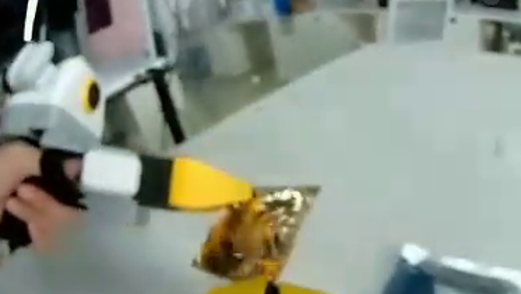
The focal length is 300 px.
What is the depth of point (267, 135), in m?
0.450
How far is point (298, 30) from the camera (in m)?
2.483
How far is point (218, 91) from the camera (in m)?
3.125
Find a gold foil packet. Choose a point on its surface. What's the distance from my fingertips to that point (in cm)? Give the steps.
Where the fingertips would meet: pixel (297, 264), depth ≈ 12.8 cm
Gold foil packet: pixel (250, 242), depth ≈ 15.7 cm
Forward = object depth - fingertip depth = 15.7 - 12.8 = 2.9 cm
Right of the fingertips ≈ -2.3 cm
Down from the fingertips ≈ -0.1 cm
Distance = sqrt(forward^2 + right^2 + down^2) = sqrt(2.9^2 + (-2.3)^2 + (-0.1)^2) = 3.7 cm
